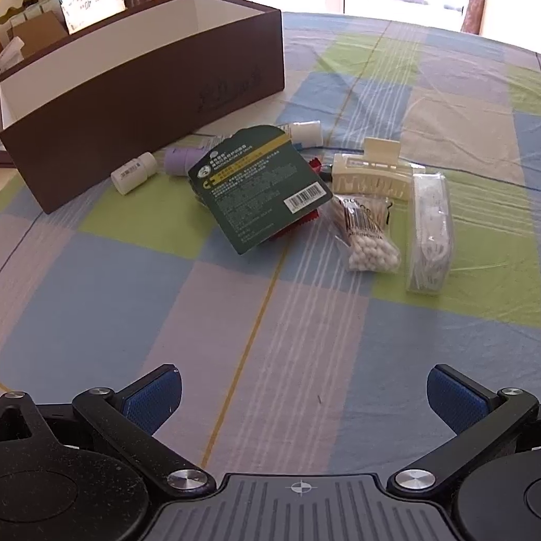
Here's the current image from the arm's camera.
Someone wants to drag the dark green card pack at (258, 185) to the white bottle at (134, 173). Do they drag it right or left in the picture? Left
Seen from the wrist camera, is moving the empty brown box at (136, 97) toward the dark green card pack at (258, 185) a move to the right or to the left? Right
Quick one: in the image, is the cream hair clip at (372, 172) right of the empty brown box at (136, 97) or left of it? Right
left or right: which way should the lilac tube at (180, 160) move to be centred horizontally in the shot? Right
